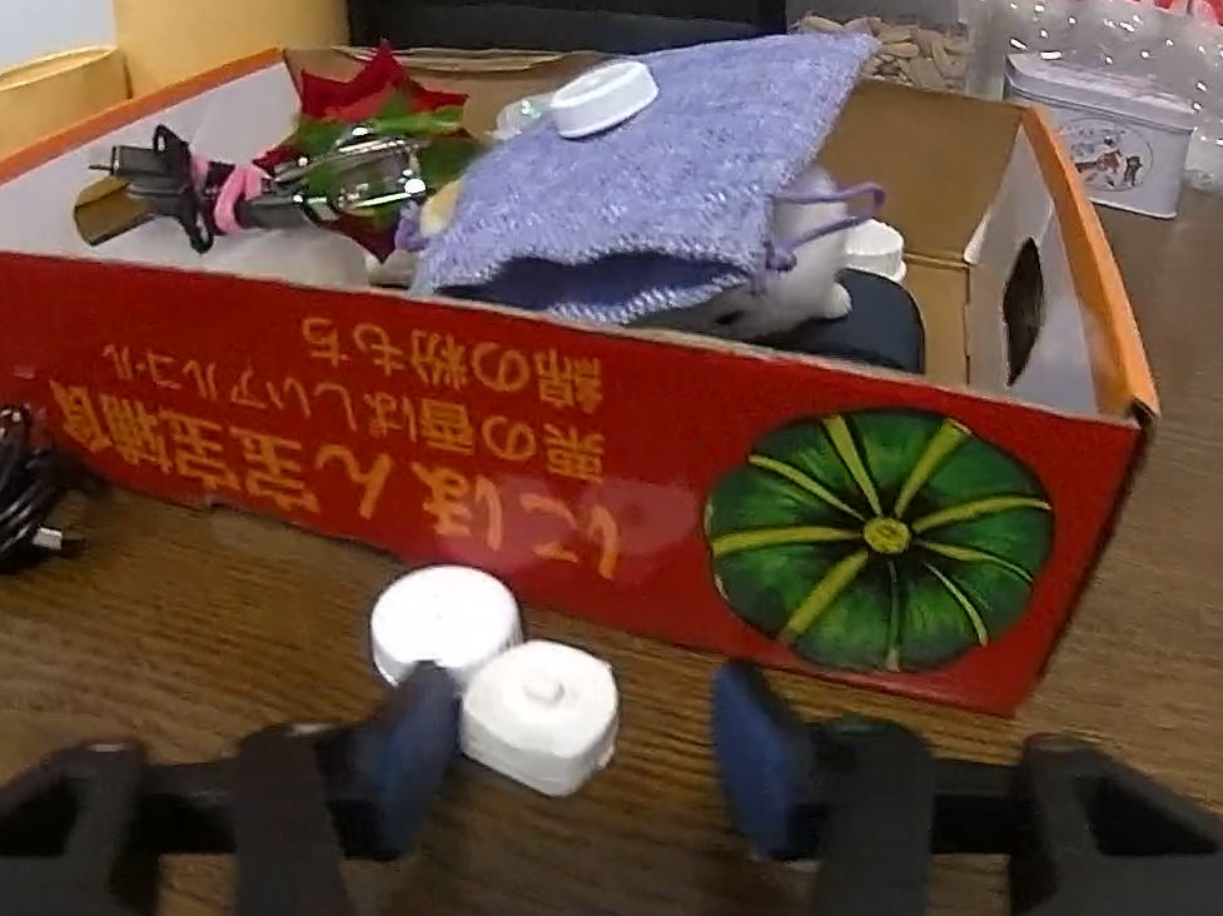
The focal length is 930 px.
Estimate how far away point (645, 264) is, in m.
0.174
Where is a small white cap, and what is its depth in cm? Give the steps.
Pixel: (453, 620)
Endpoints: (371, 625), (521, 625)
Size in pixels = 521 - 371 = 150 px
True size: about 3.0 cm
Depth = focal length * true size / size in pixels = 930 * 3.0 / 150 = 18.6 cm
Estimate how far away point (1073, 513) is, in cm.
13.4
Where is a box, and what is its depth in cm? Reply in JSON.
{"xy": [905, 534], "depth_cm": 14.8}
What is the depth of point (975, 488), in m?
0.138
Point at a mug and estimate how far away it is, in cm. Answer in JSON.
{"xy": [15, 105], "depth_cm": 39.1}
